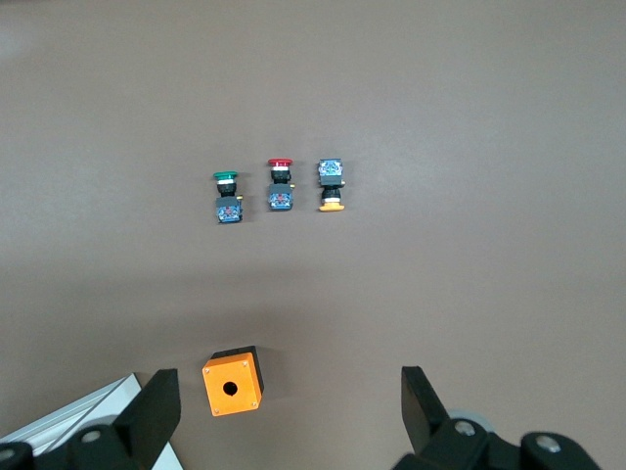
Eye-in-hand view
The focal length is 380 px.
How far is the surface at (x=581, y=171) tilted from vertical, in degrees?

about 90°

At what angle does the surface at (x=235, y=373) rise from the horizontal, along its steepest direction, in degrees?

about 2°

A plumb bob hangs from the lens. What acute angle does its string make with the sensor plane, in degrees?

about 85°

